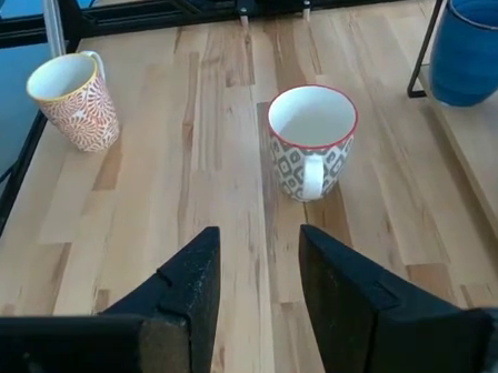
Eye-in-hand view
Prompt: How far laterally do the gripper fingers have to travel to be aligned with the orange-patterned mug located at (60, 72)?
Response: Left by 22.1 cm

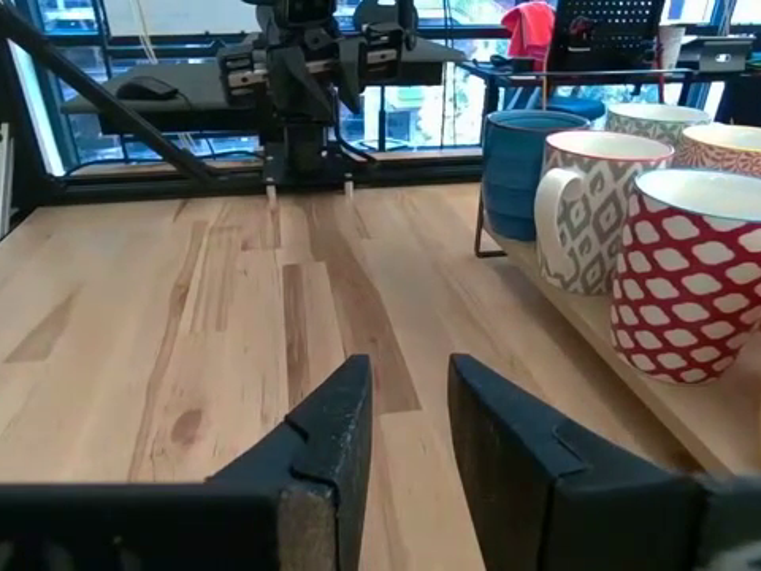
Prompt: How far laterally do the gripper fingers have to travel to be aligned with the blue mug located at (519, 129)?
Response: Right by 11.3 cm

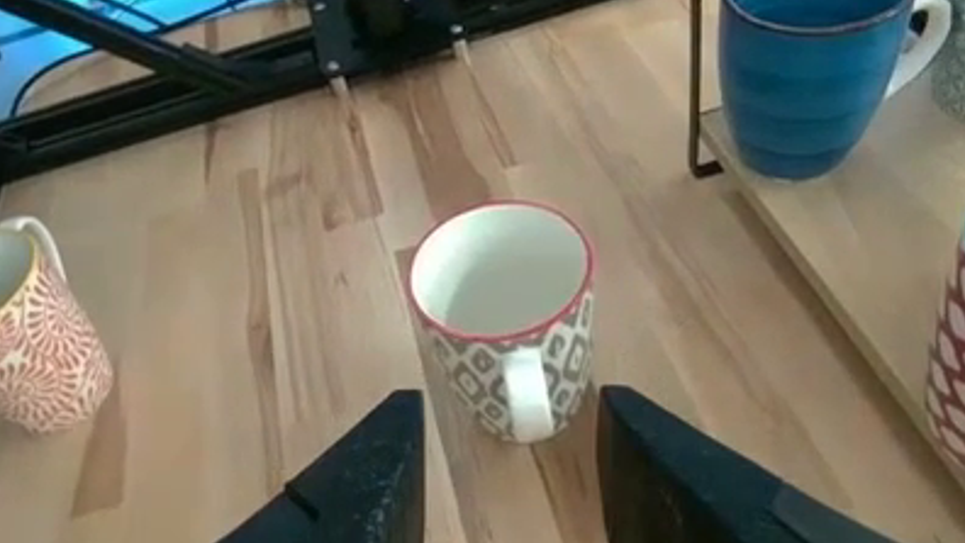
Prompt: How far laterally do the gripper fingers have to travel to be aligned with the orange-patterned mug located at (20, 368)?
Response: Left by 24.0 cm

